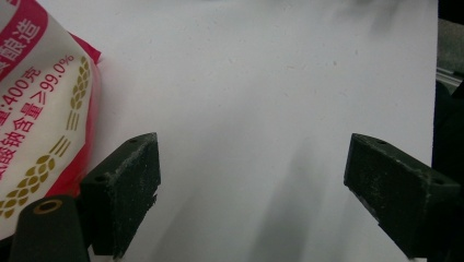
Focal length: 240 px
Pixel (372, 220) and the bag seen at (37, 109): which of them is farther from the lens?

Pixel (372, 220).

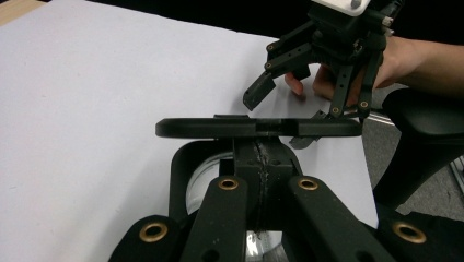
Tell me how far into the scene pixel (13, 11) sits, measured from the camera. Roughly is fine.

About 16 in.

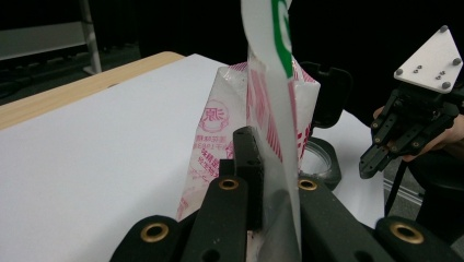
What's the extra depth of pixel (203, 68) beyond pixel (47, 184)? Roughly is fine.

About 12 in.

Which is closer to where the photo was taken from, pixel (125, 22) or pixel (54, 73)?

Pixel (54, 73).

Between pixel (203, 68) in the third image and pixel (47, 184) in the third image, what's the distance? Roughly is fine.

About 16 in.

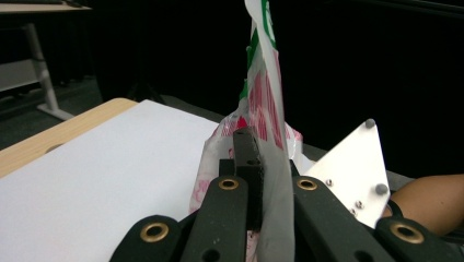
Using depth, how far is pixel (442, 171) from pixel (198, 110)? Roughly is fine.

About 58 in.

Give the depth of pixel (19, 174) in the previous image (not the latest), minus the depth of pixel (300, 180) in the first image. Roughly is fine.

6 in.

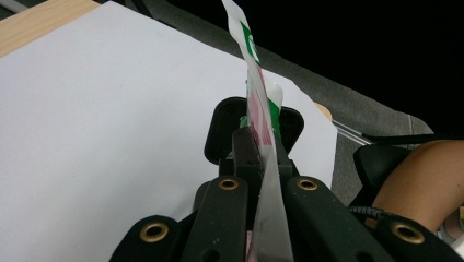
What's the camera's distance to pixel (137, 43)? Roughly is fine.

About 17 in.

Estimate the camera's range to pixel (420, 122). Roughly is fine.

About 62 in.

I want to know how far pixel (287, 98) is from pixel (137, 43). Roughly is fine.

About 11 in.

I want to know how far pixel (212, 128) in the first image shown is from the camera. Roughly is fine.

About 6 in.

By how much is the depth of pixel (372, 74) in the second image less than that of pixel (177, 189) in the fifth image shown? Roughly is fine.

4 in.

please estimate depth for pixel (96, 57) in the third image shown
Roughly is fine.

About 70 in.

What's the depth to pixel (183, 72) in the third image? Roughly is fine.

About 22 in.

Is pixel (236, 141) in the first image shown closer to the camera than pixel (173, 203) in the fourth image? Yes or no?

Yes.

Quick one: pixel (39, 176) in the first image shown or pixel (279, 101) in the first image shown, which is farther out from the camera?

Pixel (279, 101) in the first image shown.

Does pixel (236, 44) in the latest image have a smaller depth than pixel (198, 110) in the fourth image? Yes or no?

Yes.

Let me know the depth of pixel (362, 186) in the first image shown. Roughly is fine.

About 3 in.

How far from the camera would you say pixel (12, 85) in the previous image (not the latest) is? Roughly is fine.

About 60 in.

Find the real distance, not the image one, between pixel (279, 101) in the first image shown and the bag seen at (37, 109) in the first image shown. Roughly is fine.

About 5 in.

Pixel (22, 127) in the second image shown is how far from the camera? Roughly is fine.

About 9 in.

